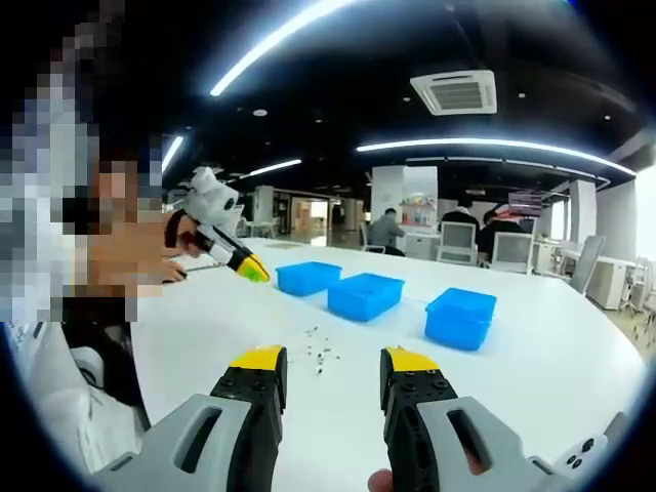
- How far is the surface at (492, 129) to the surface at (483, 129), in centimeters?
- Estimated: 16.8cm.
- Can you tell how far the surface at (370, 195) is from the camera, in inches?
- The depth is 183.6in.
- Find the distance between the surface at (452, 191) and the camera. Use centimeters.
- The camera is 479.4cm from the surface at (452, 191).
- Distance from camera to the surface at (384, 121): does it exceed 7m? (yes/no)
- No.
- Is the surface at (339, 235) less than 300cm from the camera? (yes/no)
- No.
